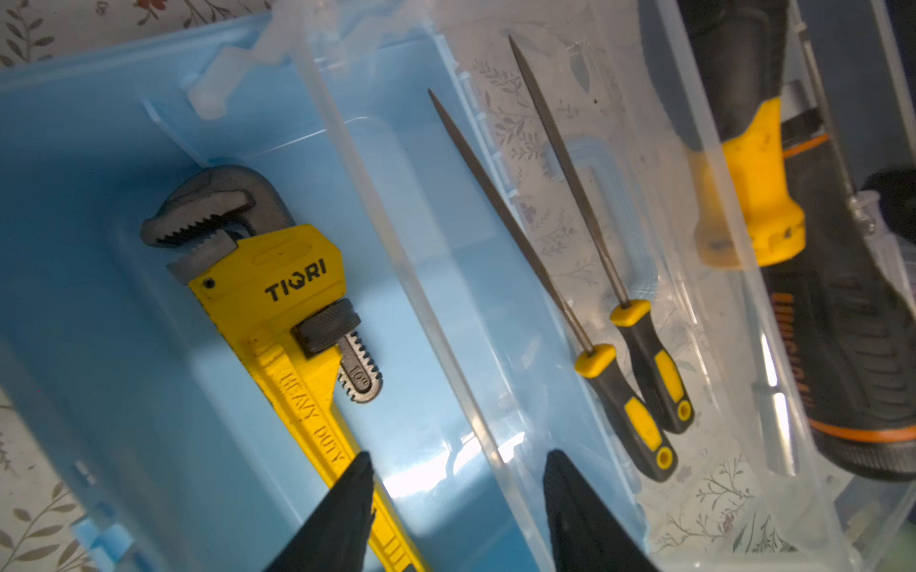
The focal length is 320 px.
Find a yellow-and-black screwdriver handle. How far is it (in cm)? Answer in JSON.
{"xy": [656, 374], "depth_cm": 14.5}
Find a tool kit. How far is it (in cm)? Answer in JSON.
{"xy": [392, 291], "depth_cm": 18.3}
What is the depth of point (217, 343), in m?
0.156
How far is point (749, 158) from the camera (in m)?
0.094
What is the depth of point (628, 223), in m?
0.253
